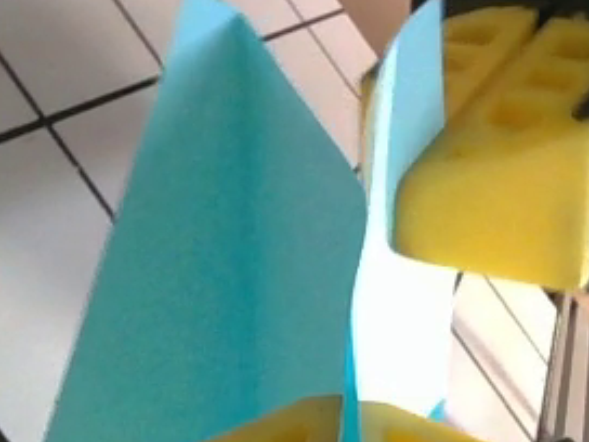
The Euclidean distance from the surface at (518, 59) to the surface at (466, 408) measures 349 mm.
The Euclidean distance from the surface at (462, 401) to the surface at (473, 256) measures 349 mm.
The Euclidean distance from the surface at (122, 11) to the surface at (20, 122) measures 118 mm.
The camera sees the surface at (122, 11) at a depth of 419 mm.
